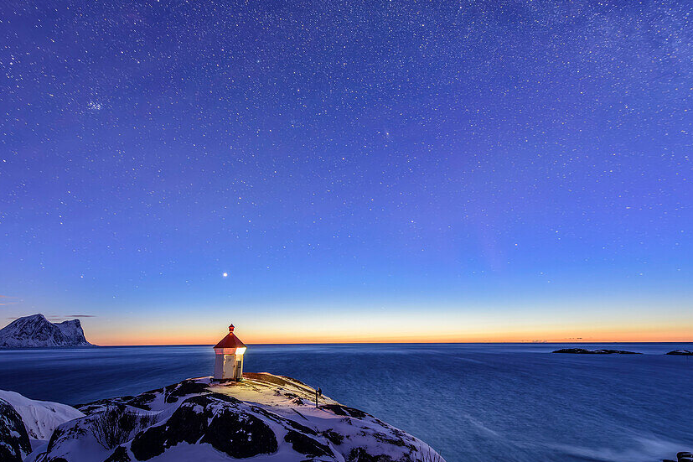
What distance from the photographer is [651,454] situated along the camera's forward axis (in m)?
32.1

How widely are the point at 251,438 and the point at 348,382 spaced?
56.1 metres

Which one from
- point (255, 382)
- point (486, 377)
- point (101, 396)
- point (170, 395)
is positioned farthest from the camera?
point (486, 377)

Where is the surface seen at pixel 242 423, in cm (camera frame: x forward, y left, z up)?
(1558, 414, -750)

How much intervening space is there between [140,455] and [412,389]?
5229 cm

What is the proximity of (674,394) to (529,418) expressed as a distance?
115 feet

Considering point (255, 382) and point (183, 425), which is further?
point (255, 382)

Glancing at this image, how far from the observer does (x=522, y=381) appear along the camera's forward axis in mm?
76402

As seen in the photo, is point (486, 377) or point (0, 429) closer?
point (0, 429)

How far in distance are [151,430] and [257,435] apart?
168 inches

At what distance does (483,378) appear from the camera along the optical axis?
3095 inches

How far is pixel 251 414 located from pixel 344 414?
6.34 meters

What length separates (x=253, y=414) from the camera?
1630cm

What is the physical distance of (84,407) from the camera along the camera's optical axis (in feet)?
86.5

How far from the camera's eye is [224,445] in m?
14.8

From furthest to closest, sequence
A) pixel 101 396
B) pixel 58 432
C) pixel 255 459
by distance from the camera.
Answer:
pixel 101 396 → pixel 58 432 → pixel 255 459

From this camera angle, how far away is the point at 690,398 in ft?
196

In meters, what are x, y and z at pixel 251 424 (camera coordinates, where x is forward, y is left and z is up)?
(15.58, 3.78, -7.54)

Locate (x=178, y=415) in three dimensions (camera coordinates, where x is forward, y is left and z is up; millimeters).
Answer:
(15879, 6838, -7465)

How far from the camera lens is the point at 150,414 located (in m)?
18.0

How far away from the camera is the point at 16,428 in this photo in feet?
59.3

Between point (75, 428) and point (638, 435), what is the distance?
43.0 m
